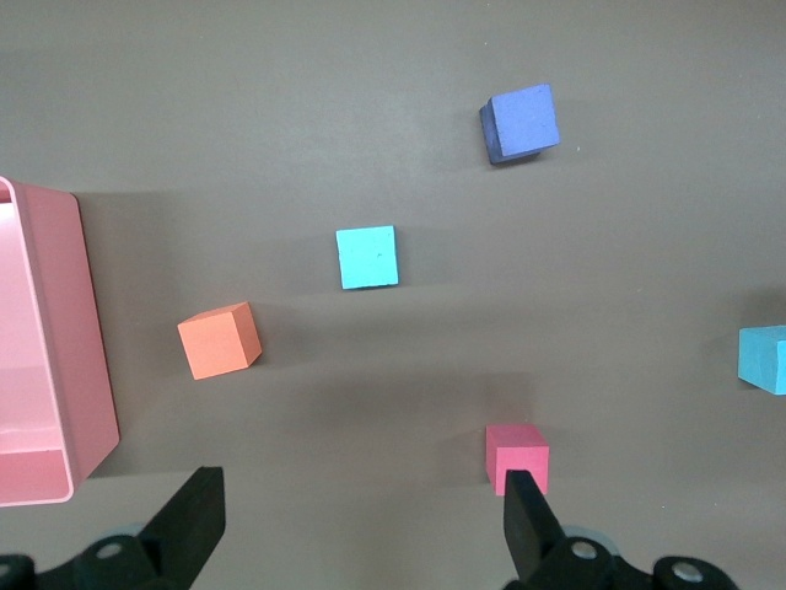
If a vertical line is drawn on the image halfway between the orange block at pixel 219,338 and the free block at pixel 520,117, is the orange block at pixel 219,338 to its left or right?

left

Asked which side of the free block at pixel 520,117 the orange block at pixel 219,338 is on, which answer would be the truth, left or right?

left

If the photo is cropped starting at the upper edge, would the orange block at pixel 219,338 be removed before the free block at pixel 520,117?

no

